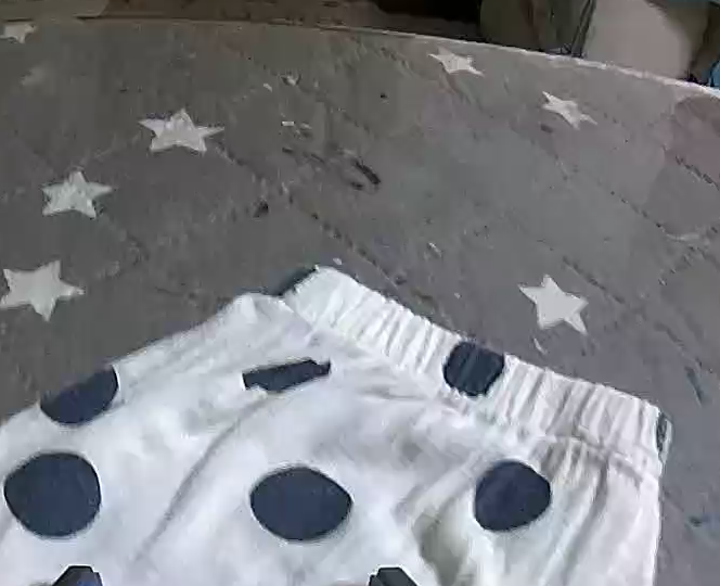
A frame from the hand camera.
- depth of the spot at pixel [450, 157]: 29.6 cm
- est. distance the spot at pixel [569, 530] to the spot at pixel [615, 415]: 4.2 cm
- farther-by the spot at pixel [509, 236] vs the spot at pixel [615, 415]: 5.3 cm
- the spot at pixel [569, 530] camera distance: 18.5 cm
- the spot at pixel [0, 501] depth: 16.2 cm
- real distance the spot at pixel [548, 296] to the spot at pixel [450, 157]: 7.5 cm
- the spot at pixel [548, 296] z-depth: 24.6 cm
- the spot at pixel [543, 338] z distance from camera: 23.3 cm
